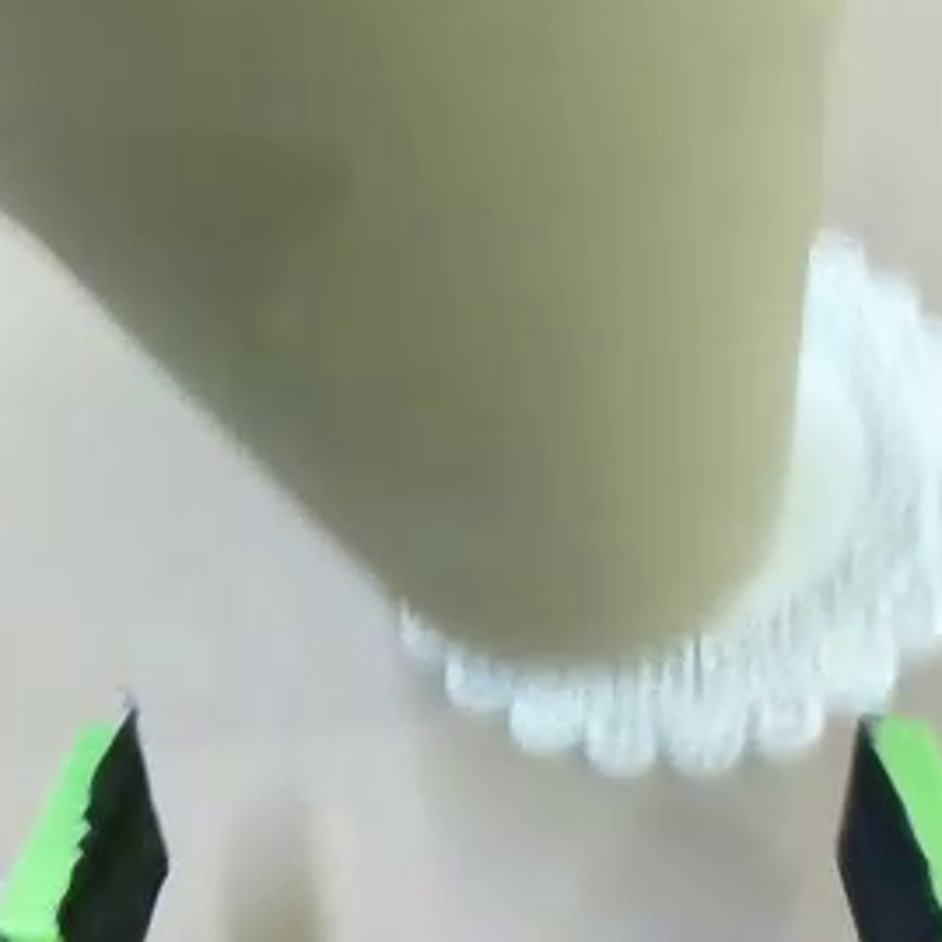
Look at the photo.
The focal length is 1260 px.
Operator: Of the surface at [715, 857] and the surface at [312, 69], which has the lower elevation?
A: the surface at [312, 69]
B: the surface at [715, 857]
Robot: B
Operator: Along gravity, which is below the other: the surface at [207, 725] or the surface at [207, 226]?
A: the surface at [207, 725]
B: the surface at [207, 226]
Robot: A
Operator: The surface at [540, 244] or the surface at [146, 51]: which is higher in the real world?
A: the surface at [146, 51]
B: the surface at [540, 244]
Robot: A
